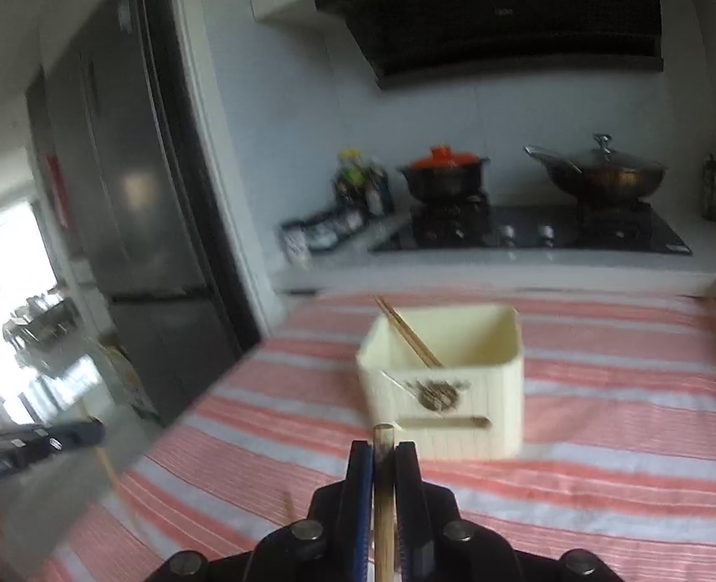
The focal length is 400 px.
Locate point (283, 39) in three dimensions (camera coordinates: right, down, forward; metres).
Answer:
(-0.236, -0.787, 1.034)

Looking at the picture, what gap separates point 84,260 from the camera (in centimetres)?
215.1

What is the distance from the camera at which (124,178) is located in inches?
41.74

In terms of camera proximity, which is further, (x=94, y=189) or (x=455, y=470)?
(x=94, y=189)

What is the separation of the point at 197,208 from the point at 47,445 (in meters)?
0.838

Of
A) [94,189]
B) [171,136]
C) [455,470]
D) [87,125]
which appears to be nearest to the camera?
[455,470]

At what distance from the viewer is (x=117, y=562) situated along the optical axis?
1.042 ft

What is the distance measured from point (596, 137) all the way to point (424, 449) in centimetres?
85.0

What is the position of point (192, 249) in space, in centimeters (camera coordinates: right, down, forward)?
(-45.4, -12.4, 102.3)

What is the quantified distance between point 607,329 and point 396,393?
0.395 metres

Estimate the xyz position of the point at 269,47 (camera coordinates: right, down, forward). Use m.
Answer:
(-0.265, -0.725, 0.987)

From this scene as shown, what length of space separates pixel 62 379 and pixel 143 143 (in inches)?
117.06

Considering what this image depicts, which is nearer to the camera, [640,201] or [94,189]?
[640,201]

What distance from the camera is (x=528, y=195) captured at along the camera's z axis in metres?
1.162

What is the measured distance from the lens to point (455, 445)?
0.376 metres

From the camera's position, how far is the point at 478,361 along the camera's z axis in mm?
439

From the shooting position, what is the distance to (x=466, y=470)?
0.368 metres

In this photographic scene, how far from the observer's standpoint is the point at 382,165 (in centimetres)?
135.1

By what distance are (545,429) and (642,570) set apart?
0.663ft

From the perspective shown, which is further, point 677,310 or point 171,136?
point 171,136

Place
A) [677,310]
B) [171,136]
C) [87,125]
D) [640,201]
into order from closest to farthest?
[677,310]
[640,201]
[171,136]
[87,125]

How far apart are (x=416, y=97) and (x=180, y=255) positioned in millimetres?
888

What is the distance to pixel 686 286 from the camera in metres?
0.547
